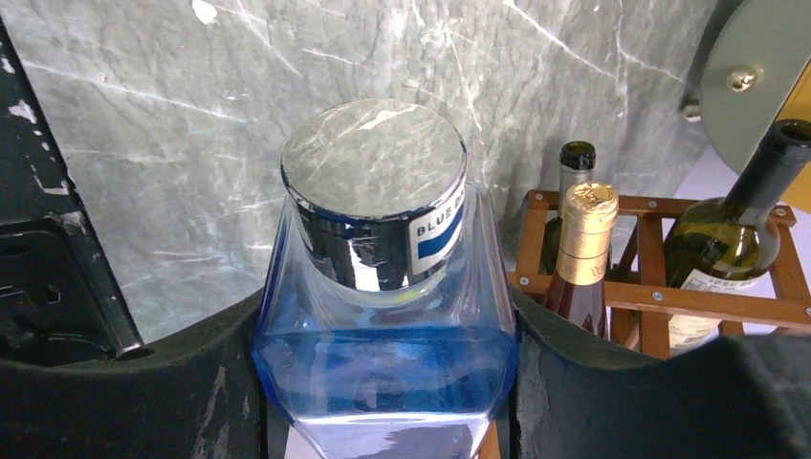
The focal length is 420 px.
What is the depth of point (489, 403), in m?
0.10
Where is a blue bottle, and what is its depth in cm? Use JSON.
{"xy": [386, 339], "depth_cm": 9.1}
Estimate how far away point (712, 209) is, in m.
0.32
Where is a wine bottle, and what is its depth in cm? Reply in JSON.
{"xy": [722, 241], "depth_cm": 31.8}
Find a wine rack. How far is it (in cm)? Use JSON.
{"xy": [640, 300], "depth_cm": 32.7}
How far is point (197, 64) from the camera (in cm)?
20.1
